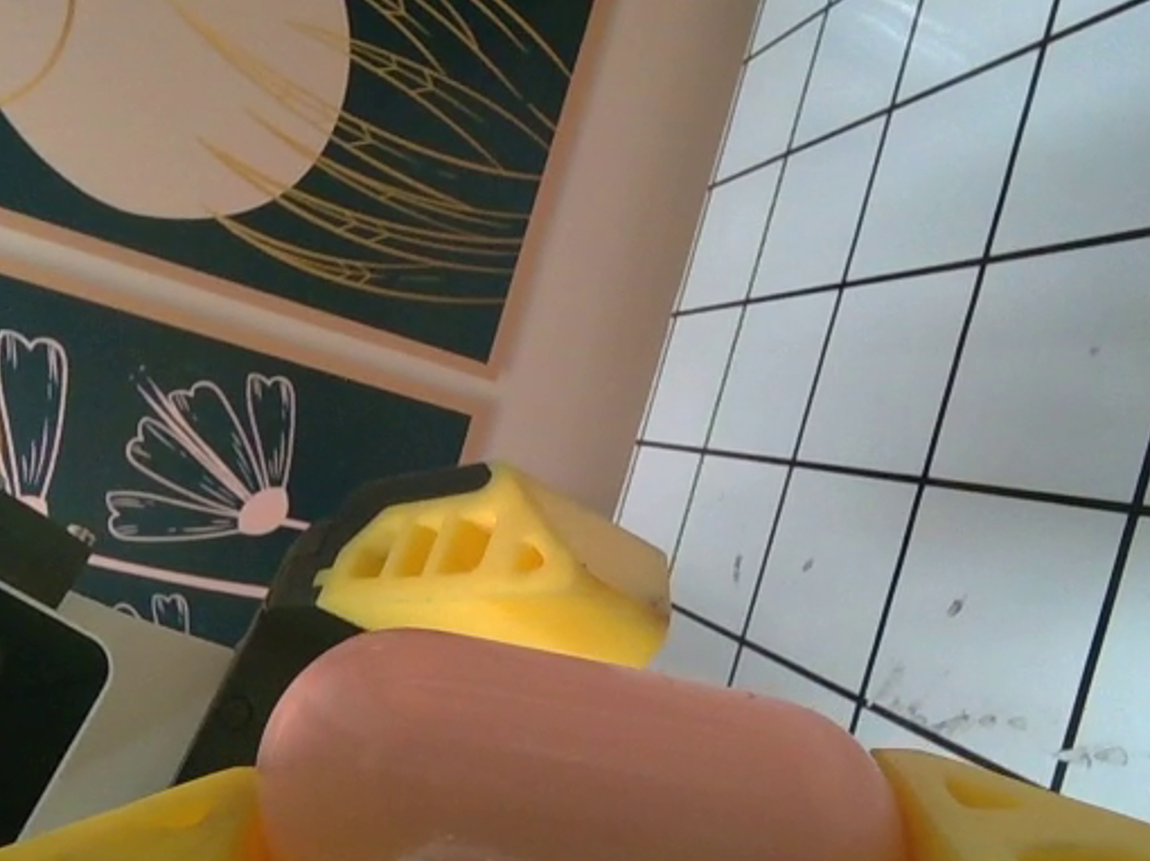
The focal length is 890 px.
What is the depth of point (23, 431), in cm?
61.5
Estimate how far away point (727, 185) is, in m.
0.646
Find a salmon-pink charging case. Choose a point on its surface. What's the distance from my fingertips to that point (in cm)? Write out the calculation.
Where the fingertips would meet: pixel (569, 811), depth ≈ 9.3 cm
Salmon-pink charging case: pixel (508, 828), depth ≈ 7.2 cm
Forward = object depth − fingertip depth = 7.2 − 9.3 = -2.1 cm
Right of the fingertips ≈ -0.5 cm
Down from the fingertips ≈ -0.6 cm
Distance = √(forward² + right² + down²) = √((-2.1)² + (-0.5)² + (-0.6)²) = 2.2 cm
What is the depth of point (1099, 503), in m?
0.307
